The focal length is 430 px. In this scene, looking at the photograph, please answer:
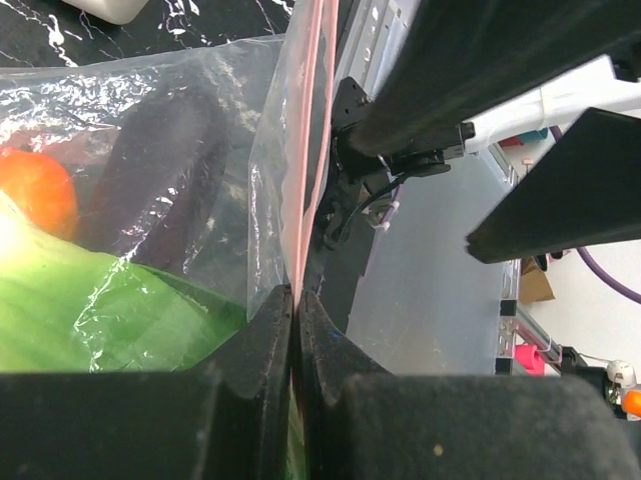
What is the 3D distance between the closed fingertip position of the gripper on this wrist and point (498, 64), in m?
0.091

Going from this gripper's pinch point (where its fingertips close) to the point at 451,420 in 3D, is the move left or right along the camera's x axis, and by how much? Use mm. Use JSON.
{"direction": "right", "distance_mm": 19}

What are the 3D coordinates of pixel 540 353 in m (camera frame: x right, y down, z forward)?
(0.439, 0.228, 0.879)

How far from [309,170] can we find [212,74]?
282 millimetres

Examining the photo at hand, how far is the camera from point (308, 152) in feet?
0.471

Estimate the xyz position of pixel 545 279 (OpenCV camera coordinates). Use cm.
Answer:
(109.8, 19.4, 215.7)

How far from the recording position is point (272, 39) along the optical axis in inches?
17.14

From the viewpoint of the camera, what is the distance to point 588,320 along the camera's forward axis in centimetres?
203.1

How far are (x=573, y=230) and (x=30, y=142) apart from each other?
11.85 inches

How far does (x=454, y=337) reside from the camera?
64.5 cm

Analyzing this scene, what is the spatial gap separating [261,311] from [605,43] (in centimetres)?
9.9

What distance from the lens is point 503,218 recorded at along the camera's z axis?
0.179 meters

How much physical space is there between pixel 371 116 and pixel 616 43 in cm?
5.7

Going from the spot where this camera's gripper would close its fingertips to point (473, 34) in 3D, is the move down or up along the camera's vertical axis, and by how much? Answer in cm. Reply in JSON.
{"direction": "up", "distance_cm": 7.0}

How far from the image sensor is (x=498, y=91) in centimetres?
10.4

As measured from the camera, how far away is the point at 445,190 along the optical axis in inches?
27.03

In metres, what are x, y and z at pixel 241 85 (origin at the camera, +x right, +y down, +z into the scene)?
(-0.074, -0.144, 0.401)

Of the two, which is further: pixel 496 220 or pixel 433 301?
pixel 433 301

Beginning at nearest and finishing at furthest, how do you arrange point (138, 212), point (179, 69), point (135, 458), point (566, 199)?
point (135, 458) < point (566, 199) < point (138, 212) < point (179, 69)

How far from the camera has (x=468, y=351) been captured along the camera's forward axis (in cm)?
67.2

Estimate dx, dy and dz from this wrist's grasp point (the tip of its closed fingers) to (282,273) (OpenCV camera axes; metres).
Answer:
(-0.003, -0.008, -0.007)

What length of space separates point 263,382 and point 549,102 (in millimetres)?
380

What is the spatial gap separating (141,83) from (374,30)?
14.76 inches

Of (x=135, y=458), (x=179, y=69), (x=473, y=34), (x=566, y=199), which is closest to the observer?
(x=135, y=458)

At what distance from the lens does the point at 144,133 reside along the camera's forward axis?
32.7 cm

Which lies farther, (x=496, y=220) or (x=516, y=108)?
(x=516, y=108)

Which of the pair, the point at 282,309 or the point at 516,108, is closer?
the point at 282,309
